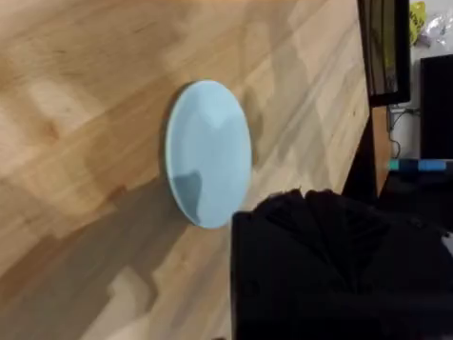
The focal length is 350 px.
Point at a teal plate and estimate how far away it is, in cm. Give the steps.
Pixel: (208, 148)
Edge pixels: (208, 81), (208, 228)
Size in the image = 228 - 81 = 147 px
Physical size ~ 11.2 cm
Depth = focal length * physical size / size in the image = 350 * 11.2 / 147 = 26.7 cm
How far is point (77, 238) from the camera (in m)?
0.179
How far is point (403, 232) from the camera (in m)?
0.154
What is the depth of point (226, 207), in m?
0.288
